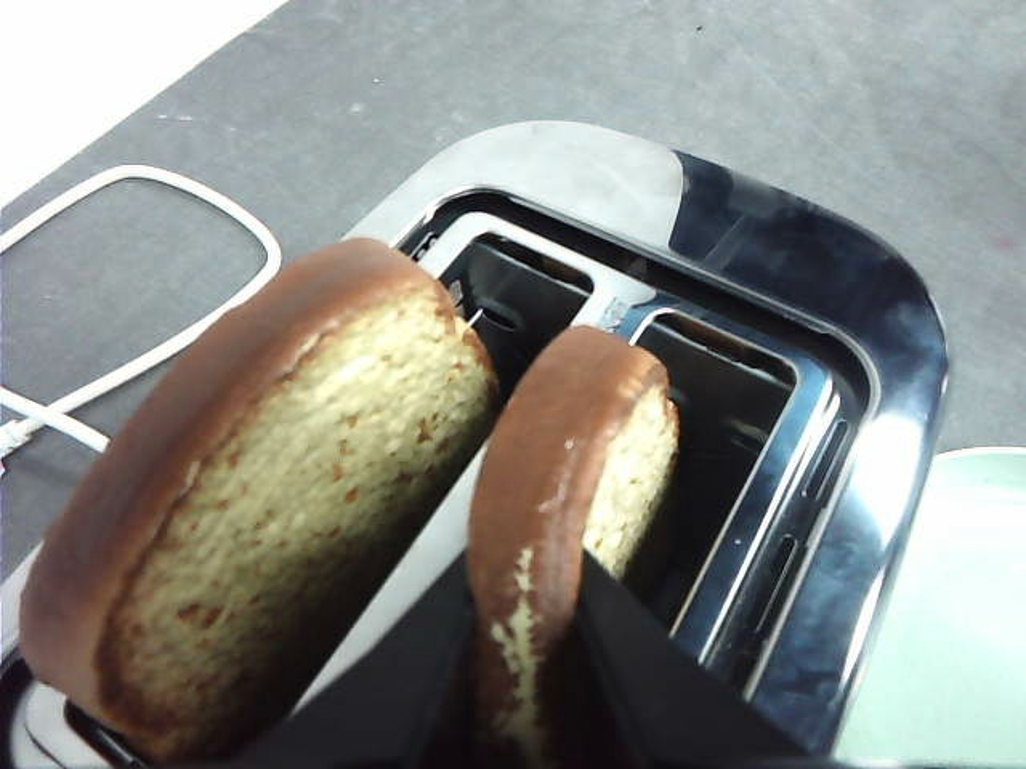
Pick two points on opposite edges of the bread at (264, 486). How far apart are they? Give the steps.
Actual size ≈ 9.7 cm
Endpoints: (96, 717), (421, 271)
Apparent size = sqrt((421 - 96)^2 + (717 - 271)^2) = 552 px
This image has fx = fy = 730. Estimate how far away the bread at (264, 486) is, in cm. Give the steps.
Depth = focal length * actual size / apparent size = 730 * 9.7 / 552 = 12.8 cm
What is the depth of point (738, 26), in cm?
54.6
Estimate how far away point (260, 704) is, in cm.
15.4
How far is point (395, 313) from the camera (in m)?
0.142
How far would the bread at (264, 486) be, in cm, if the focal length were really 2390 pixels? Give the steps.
Depth = focal length * actual size / apparent size = 2390 * 9.7 / 552 = 42.0 cm
